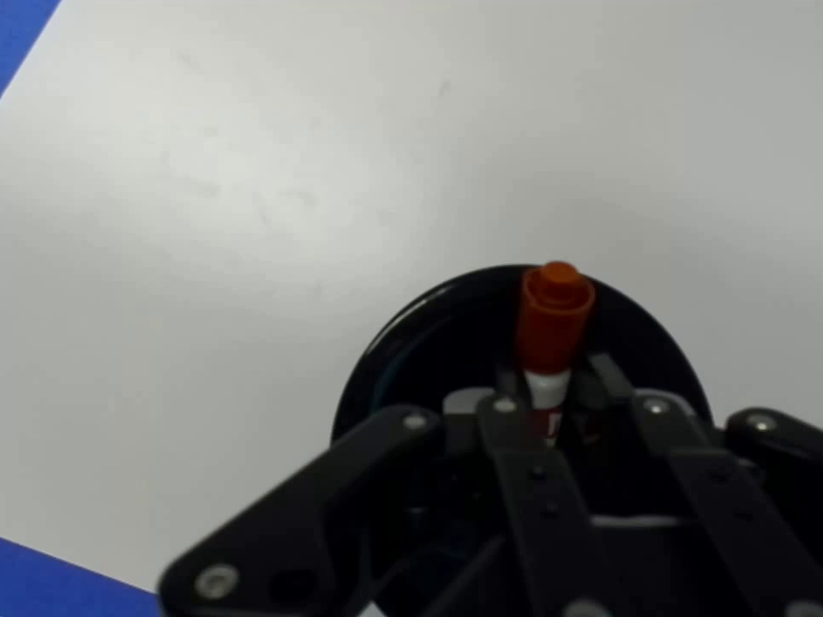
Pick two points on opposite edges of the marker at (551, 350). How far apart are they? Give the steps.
Real size ~ 1.5 cm
Opposite edges: (516, 340), (573, 356)
Size in pixels = sqrt((573 - 516)**2 + (356 - 340)**2) = 59 px
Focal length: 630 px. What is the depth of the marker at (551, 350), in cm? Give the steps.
Depth = focal length * real size / size in pixels = 630 * 1.5 / 59 = 16.0 cm
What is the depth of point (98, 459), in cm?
23.5
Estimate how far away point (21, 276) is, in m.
0.242
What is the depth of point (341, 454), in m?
0.109
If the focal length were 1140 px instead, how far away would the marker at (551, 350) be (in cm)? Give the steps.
Depth = focal length * real size / size in pixels = 1140 * 1.5 / 59 = 29.0 cm
